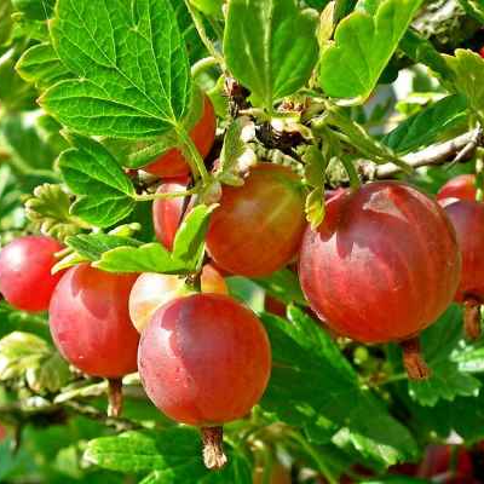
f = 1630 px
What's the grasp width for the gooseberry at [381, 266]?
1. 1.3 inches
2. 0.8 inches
2. 0.8 inches
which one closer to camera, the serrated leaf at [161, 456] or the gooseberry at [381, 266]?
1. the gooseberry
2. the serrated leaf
1. the gooseberry
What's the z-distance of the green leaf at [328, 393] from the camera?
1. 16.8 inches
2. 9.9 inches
2. 9.9 inches
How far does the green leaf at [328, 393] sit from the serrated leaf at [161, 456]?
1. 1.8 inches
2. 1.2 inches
2. 1.2 inches
